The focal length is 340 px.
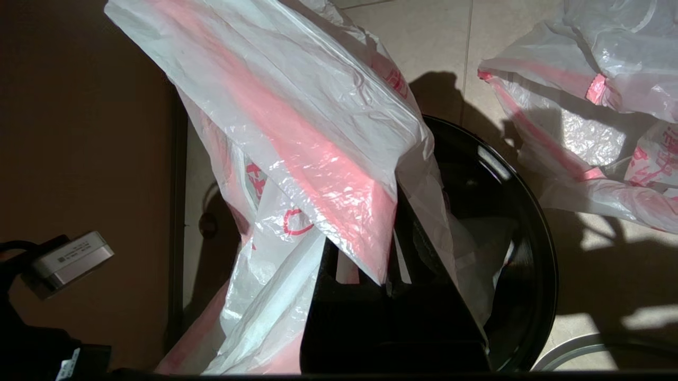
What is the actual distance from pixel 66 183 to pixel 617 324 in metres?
0.899

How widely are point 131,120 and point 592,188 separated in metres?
0.803

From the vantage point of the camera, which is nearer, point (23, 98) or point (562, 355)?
point (562, 355)

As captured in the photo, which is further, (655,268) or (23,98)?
(23,98)

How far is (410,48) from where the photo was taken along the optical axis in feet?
1.705

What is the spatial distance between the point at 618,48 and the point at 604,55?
11 millimetres

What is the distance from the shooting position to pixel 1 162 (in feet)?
1.800

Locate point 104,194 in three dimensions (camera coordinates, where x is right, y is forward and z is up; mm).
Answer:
(-478, 685, -4)

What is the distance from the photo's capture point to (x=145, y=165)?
29.54 inches

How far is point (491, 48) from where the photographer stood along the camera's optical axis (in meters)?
0.465

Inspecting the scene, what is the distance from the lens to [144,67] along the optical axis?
0.723 meters

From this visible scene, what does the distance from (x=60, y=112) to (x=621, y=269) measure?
910 millimetres

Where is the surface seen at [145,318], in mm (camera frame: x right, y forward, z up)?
(-449, 780, -291)

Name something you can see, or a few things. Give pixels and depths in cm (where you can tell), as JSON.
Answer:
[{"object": "black bin", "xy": [521, 249]}, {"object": "new bag", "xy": [317, 174]}, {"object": "full trash bag", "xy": [593, 132], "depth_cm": 39.8}]

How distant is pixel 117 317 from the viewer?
727 millimetres

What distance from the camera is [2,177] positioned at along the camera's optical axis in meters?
0.553

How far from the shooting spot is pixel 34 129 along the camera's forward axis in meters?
0.579

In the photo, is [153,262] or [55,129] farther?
[153,262]
